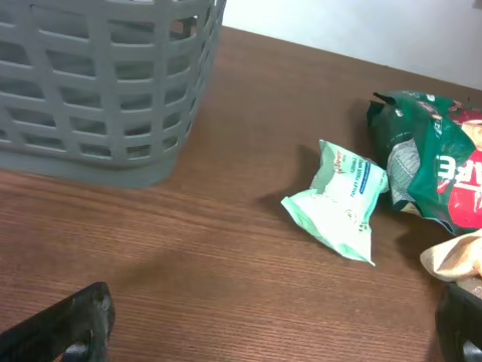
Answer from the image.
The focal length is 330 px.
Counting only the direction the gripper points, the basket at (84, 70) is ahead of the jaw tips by 5 inches.
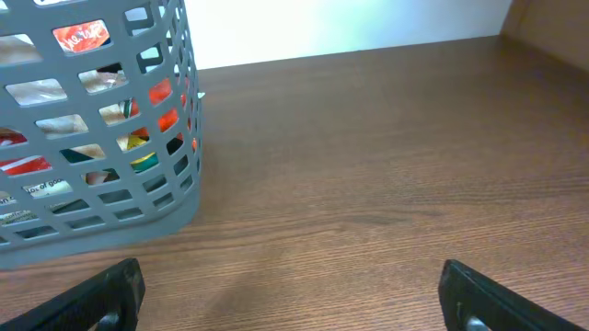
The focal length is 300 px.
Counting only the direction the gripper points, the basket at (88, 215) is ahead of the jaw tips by 5 inches.
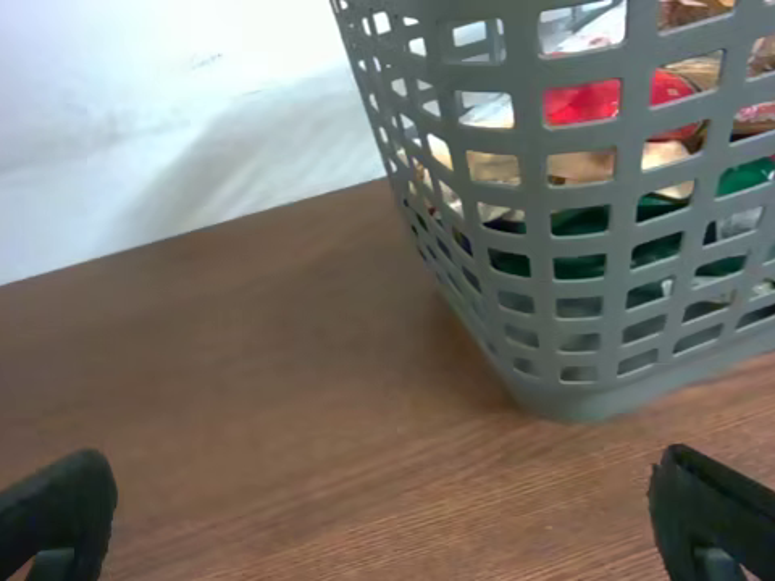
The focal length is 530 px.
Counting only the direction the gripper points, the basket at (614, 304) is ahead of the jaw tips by 5 inches.
